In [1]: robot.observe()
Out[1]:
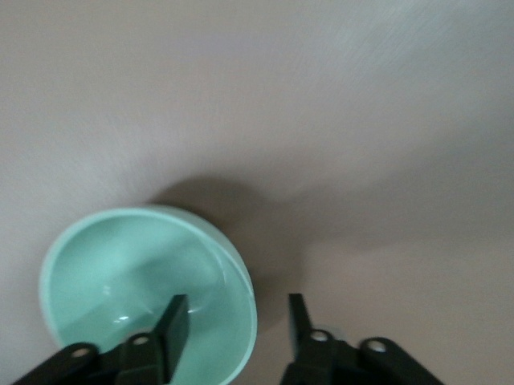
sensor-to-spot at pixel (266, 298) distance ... 9.4in
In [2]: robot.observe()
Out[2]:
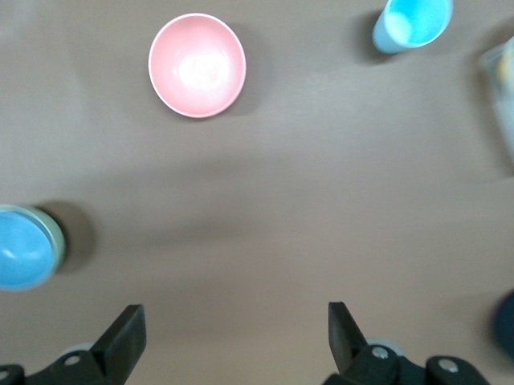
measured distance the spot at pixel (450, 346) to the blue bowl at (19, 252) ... 30.6in
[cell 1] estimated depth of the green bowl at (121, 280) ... 8.1in
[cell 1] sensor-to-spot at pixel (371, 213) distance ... 8.4in
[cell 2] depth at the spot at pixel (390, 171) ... 19.6in
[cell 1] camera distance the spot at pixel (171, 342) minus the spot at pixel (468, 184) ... -2.9in
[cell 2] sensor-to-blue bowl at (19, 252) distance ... 20.6in
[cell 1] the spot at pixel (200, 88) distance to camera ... 7.9in
